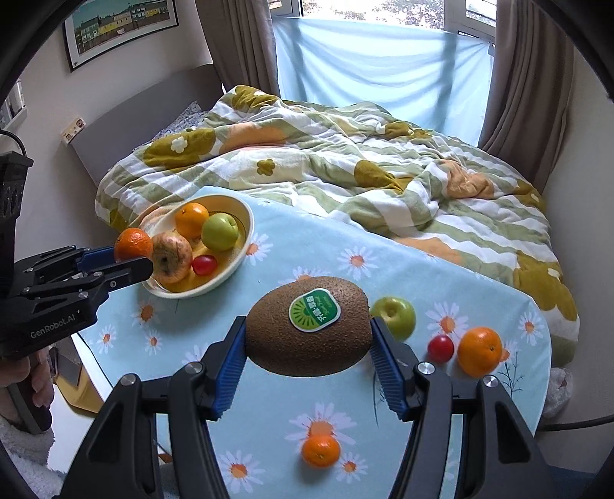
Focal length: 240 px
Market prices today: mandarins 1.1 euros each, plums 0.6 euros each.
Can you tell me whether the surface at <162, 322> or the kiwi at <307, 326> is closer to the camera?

the kiwi at <307, 326>

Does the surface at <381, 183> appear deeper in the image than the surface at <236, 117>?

No.

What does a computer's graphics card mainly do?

It processes and renders the images shown on the screen.

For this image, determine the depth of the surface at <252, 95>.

Estimated at 35.5 inches.

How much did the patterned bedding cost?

The photo can't tell me what the bedding cost.

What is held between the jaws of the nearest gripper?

A brown kiwi with a sticker

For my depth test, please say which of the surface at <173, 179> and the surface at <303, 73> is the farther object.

Looks like the surface at <303, 73>.

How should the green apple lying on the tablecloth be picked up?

Grip it gently around its sides so it doesn't bruise or roll away.

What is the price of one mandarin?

One mandarin costs 1.1 euros.

